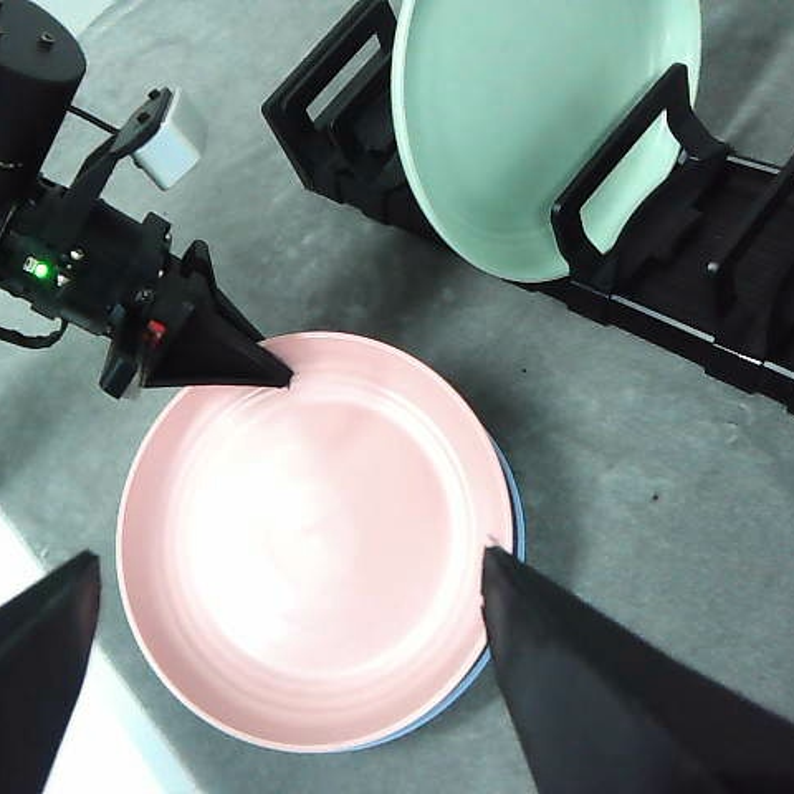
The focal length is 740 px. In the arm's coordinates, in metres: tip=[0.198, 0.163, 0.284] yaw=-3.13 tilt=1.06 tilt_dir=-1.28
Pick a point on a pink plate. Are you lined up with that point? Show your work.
Pink plate: pixel (310, 521)
Spot straight below the gripper: (559, 791)
Gap right in the picture ≈ -0.100 m
Gap up in the picture ≈ 0.132 m
Picture right, in the arm's axes = (cos(yaw), sin(yaw)) = (cos(-3.13), sin(-3.13)) = (-1.000, -0.012)
Picture up, in the arm's axes = (-sin(yaw), cos(yaw)) = (0.012, -1.000)
Move = gap right × picture right + gap up × picture up = -0.100 × (-1.000, -0.012) + 0.132 × (0.012, -1.000) = (0.102, -0.131) m
Target = tip + move = (0.198, 0.163) + (0.102, -0.131) = (0.300, 0.032) m
Length of the move = √(0.102² + (-0.131)²) = 0.166 m
Lined up (within 0.02 m)? 0.166 ≥ 0.02, so no
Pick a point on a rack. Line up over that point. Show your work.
Rack: pixel (707, 277)
Spot straight below the gripper: (559, 791)
Gap right in the picture ≈ 0.112 m
Gap up in the picture ≈ 0.185 m
Picture right, in the arm's axes = (cos(yaw), sin(yaw)) = (cos(-3.13), sin(-3.13)) = (-1.000, -0.012)
Picture up, in the arm's axes = (-sin(yaw), cos(yaw)) = (0.012, -1.000)
Move = gap right × picture right + gap up × picture up = 0.112 × (-1.000, -0.012) + 0.185 × (0.012, -1.000) = (-0.110, -0.186) m
Target = tip + move = (0.198, 0.163) + (-0.110, -0.186) = (0.088, -0.023) m
Length of the move = √((-0.110)² + (-0.186)²) = 0.216 m
Lined up before the move (within 0.02 m)? 0.216 ≥ 0.02, so no
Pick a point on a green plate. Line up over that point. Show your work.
Green plate: pixel (511, 90)
Spot straight below the gripper: (559, 791)
Gap right in the picture ≈ 0.056 m (measured parallel to the ground, though from here the point appears left of the landing spot)
Gap up in the picture ≈ 0.298 m
Picture right, in the arm's axes = (cos(yaw), sin(yaw)) = (cos(-3.13), sin(-3.13)) = (-1.000, -0.012)
Picture up, in the arm's axes = (-sin(yaw), cos(yaw)) = (0.012, -1.000)
Move = gap right × picture right + gap up × picture up = 0.056 × (-1.000, -0.012) + 0.298 × (0.012, -1.000) = (-0.052, -0.299) m
Target = tip + move = (0.198, 0.163) + (-0.052, -0.299) = (0.146, -0.136) m
Length of the move = √((-0.052)² + (-0.299)²) = 0.303 m
Lined up before the move (within 0.02 m)? 0.303 ≥ 0.02, so no
